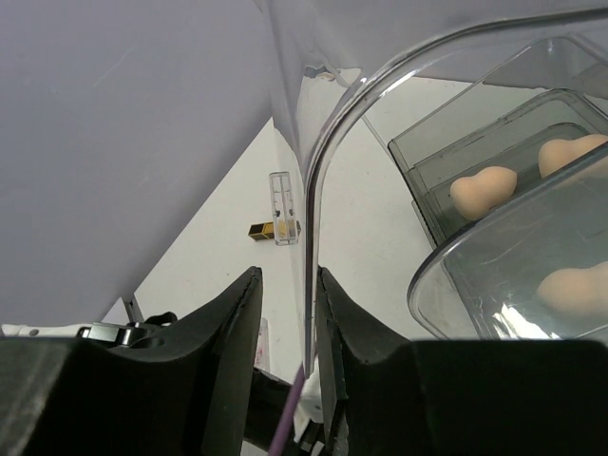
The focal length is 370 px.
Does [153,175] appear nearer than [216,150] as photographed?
Yes

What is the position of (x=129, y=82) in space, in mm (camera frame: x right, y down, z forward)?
(-353, -307, 746)

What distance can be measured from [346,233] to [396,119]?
0.221m

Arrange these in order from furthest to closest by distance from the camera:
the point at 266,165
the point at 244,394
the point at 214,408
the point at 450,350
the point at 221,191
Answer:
the point at 221,191, the point at 266,165, the point at 244,394, the point at 214,408, the point at 450,350

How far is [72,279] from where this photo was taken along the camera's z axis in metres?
0.833

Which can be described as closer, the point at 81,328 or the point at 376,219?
the point at 81,328

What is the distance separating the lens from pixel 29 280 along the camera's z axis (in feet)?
2.578

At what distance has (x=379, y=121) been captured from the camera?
0.655 metres

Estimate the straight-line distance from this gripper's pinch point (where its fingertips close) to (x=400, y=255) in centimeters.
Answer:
37.8

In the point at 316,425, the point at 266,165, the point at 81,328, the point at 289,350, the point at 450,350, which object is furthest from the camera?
the point at 266,165

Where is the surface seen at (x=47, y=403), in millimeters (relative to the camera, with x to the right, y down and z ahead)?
(-21, 14, 30)

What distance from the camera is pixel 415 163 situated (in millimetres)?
395

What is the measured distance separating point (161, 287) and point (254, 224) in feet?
0.905

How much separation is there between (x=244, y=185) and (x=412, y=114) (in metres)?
0.388

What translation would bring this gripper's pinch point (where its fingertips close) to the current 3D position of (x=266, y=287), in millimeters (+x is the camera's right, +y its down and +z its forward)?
(-57, 74, 477)

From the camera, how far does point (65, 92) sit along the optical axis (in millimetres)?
694

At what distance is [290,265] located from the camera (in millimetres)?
618

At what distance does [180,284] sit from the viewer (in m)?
0.785

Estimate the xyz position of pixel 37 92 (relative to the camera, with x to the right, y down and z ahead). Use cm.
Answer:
(-48.8, -25.8, 67.2)

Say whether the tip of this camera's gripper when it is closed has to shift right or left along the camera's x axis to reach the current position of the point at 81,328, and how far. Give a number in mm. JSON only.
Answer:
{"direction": "left", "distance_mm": 194}

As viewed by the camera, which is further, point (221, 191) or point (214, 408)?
point (221, 191)

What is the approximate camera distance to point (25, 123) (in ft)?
2.230

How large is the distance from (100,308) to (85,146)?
1.275ft

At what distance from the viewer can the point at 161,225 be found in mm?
899

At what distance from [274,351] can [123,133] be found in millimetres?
557

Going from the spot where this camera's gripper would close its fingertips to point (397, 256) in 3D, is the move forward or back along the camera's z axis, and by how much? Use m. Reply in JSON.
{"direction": "forward", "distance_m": 0.354}

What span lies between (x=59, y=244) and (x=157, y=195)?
22.7 cm
